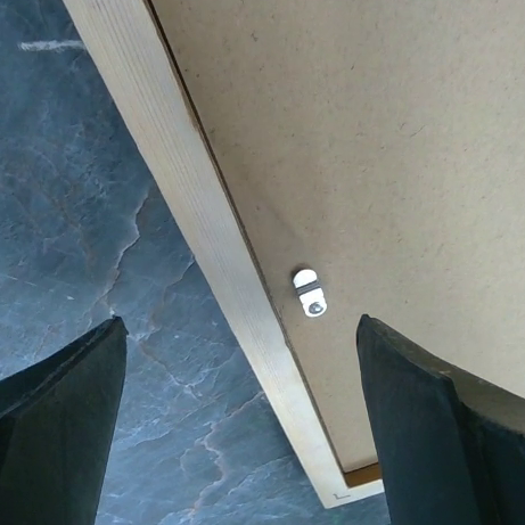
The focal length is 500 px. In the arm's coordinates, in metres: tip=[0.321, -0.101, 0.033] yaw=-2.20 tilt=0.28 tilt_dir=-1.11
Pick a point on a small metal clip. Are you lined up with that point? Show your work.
Small metal clip: at (306, 279)
Where the gripper would land: (238, 306)
Gap right in the picture ≈ 0.024 m
Gap up in the picture ≈ 0.000 m
Picture right, in the arm's axes = (cos(yaw), sin(yaw)) = (cos(-2.20), sin(-2.20)) = (-0.589, -0.808)
Picture up, in the arm's axes = (-sin(yaw), cos(yaw)) = (0.808, -0.589)
Move = gap right × picture right + gap up × picture up = 0.024 × (-0.589, -0.808) + 0.000 × (0.808, -0.589) = (-0.014, -0.019) m
Target = tip + move = (0.321, -0.101) + (-0.014, -0.019) = (0.307, -0.120) m
Length of the move = √((-0.014)² + (-0.019)²) = 0.024 m
Lined up (within 0.02 m)? 0.024 ≥ 0.02, so no
